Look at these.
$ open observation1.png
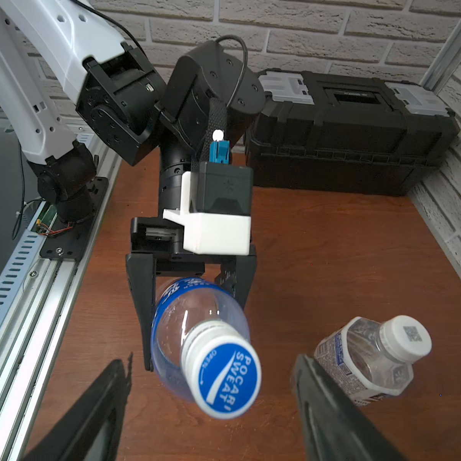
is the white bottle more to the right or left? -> right
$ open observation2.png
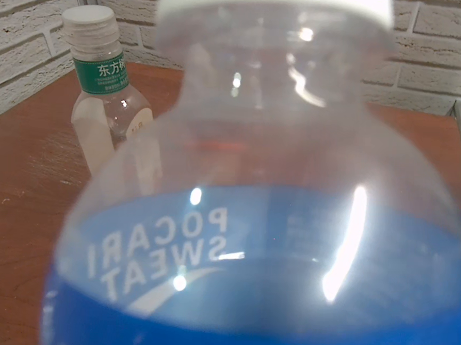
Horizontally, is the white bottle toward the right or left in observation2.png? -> left
